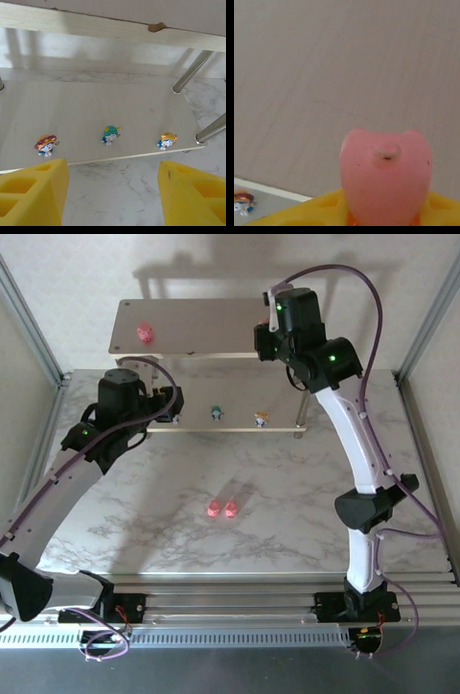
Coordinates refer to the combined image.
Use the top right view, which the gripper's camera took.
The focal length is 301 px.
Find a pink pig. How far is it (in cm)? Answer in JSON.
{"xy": [384, 170], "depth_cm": 7.8}
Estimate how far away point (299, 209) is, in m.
0.07
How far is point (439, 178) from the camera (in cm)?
16.0
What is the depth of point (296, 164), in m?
0.17
